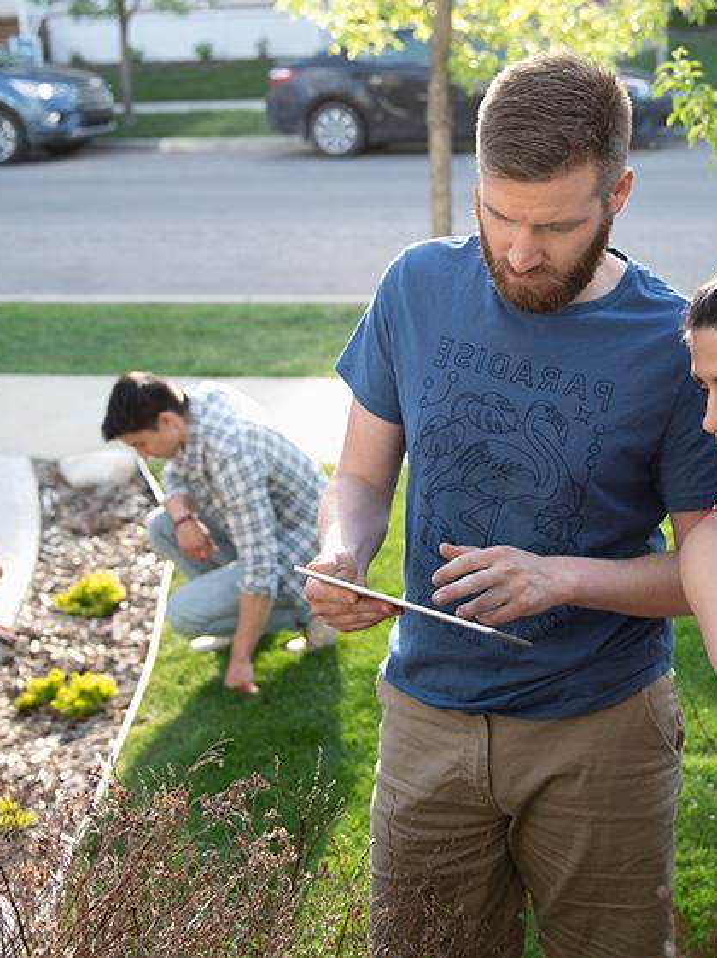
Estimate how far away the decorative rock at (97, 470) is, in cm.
728.1
